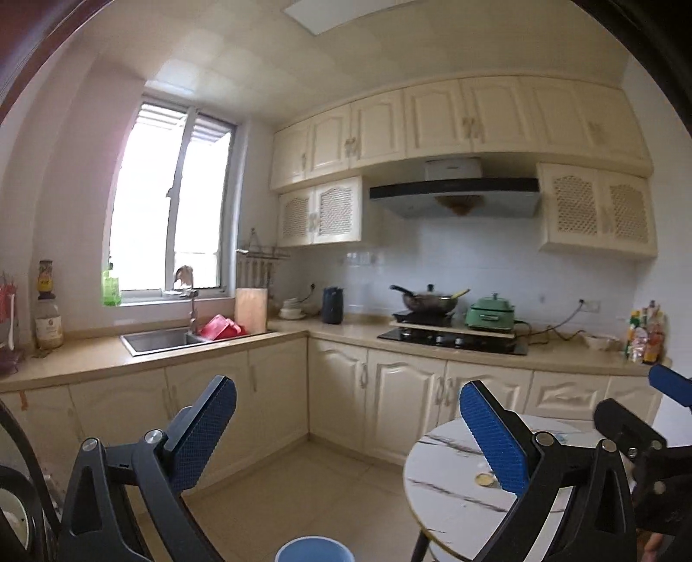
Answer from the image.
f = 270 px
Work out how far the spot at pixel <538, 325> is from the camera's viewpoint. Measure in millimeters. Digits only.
1314
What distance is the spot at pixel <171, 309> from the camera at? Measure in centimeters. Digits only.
136.9
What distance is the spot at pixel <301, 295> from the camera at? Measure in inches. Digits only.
90.7
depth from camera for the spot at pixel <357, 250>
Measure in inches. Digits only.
79.3
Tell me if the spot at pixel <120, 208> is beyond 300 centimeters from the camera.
no
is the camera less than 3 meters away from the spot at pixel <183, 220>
yes
